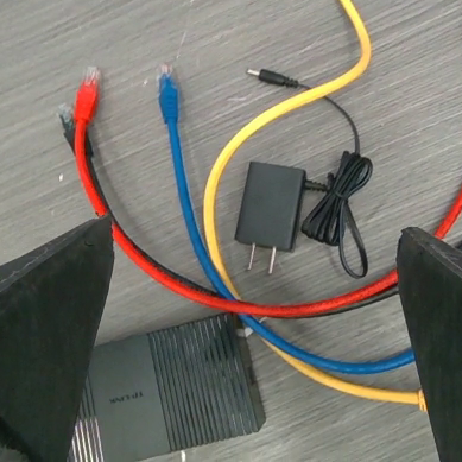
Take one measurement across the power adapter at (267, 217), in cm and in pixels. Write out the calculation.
Real span ≈ 3.5 cm
Edges: (239, 212), (297, 223)
Span in the image = sqrt((297 - 239)^2 + (223 - 212)^2) = 59 px
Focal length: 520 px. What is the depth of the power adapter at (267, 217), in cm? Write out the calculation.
Distance = focal length * real span / span in the image = 520 * 3.5 / 59 = 30.8 cm
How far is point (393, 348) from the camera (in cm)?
30.1
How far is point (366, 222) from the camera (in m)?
0.319
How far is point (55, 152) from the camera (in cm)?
35.2
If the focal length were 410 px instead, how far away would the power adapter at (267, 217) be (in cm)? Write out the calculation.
Distance = focal length * real span / span in the image = 410 * 3.5 / 59 = 24.3 cm
